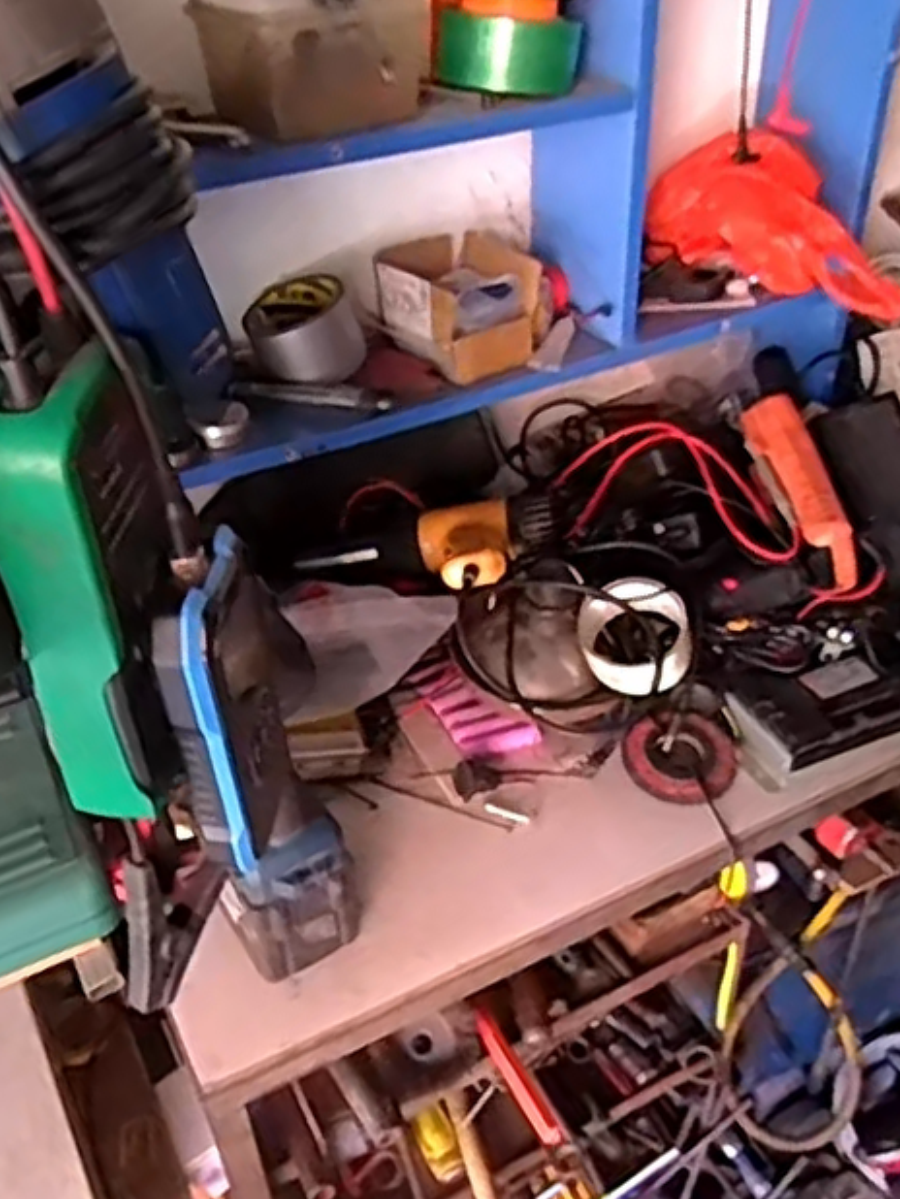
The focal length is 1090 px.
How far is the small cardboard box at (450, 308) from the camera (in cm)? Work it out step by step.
Endpoints: (378, 308), (549, 309)
Actual size ≈ 15.1 cm
Size in pixels = √((549 - 378)² + (309 - 308)²) = 171 px
Depth = focal length × actual size / size in pixels = 1090 × 15.1 / 171 = 96.3 cm
